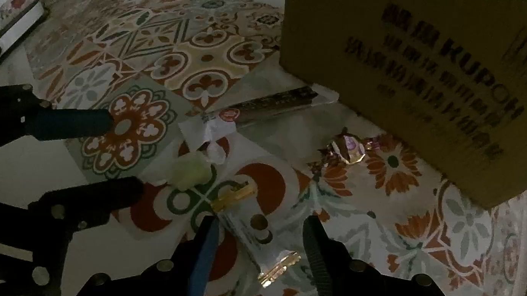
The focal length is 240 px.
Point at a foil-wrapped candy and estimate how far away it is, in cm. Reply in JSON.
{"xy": [348, 148], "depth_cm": 13.8}
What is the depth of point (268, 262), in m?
0.112
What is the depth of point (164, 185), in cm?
14.0
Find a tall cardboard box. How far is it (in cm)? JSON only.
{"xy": [409, 29], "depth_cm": 9.5}
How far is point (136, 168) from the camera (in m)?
0.144
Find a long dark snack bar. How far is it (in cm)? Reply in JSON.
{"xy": [276, 106], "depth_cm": 15.4}
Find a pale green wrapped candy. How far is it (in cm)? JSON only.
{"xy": [191, 171], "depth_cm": 13.6}
